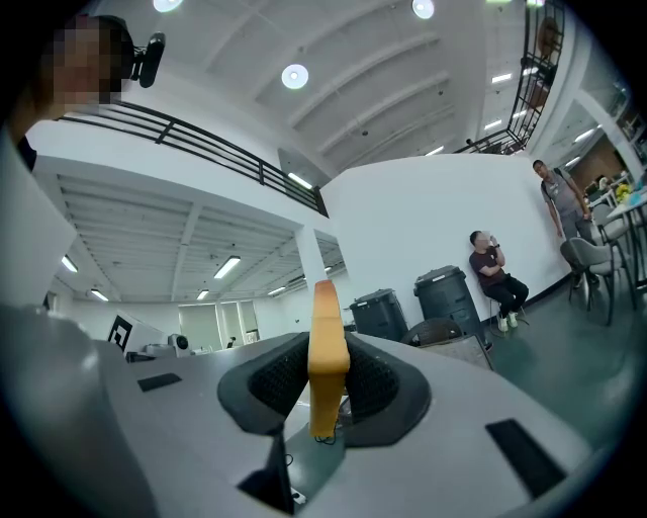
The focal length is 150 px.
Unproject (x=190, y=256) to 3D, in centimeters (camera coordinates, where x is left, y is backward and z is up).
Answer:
(253.0, -233.3, 3.1)

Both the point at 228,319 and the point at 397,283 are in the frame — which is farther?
the point at 228,319

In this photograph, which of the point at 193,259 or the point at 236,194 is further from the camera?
the point at 193,259

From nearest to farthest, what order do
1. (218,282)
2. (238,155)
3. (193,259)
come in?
(238,155) < (193,259) < (218,282)

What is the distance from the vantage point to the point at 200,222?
5.685 ft

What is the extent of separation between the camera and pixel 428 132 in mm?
4440

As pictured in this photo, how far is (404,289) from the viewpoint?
2226 millimetres

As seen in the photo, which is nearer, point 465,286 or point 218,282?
point 465,286

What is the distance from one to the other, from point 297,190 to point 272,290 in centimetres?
460.3

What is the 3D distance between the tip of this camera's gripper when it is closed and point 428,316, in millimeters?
1852

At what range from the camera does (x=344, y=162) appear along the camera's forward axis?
5773mm

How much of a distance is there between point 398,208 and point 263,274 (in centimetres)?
412.0

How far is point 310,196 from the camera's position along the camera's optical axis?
3.285m

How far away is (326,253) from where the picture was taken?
14.687 feet

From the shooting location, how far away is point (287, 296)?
694.1 cm

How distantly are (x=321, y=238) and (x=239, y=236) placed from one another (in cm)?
152.4

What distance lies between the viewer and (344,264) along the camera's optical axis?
5.378 meters

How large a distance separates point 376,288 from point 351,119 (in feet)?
18.196

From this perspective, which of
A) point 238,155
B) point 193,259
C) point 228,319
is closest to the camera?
point 238,155

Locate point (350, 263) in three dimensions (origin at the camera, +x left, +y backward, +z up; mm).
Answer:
(-484, -2848, -103)

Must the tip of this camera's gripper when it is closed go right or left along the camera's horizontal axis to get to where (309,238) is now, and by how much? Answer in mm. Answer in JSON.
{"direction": "left", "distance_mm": 221}

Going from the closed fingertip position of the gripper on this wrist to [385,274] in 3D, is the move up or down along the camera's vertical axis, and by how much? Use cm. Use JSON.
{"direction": "down", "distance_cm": 22.4}

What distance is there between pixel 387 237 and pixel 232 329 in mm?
6560

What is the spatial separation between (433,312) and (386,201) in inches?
77.06

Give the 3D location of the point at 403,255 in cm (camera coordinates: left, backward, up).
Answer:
(-127.6, -229.7, 4.3)

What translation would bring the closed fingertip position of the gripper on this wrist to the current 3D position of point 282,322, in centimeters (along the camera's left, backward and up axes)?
(196.0, -657.6, -294.4)

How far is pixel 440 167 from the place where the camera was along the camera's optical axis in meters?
1.992
